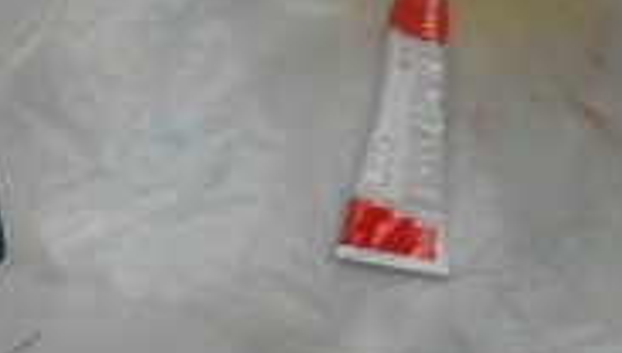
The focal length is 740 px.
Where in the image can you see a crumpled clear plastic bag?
(117, 5)

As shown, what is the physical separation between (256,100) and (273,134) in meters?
0.016

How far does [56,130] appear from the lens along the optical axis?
0.239 m

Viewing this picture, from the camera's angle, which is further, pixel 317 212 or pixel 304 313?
pixel 317 212

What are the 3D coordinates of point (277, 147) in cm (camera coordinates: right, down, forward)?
(-1.1, -1.0, 24.3)

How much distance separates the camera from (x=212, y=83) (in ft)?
0.844

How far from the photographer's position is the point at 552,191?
0.802ft

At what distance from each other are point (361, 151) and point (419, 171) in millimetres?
22

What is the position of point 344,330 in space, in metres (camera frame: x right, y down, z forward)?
(0.010, 0.043, 0.207)

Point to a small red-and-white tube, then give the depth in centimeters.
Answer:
[406, 134], 24.1 centimeters

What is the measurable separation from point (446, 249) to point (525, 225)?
0.029 m

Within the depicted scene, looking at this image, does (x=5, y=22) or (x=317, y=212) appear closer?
(x=317, y=212)

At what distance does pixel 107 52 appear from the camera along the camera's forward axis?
0.856 feet

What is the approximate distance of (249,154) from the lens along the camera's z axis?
0.241 meters

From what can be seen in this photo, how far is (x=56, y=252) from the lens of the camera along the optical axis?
0.700 ft

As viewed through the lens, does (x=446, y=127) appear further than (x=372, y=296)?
Yes

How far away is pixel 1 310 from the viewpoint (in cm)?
20.1

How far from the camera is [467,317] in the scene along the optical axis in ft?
0.699
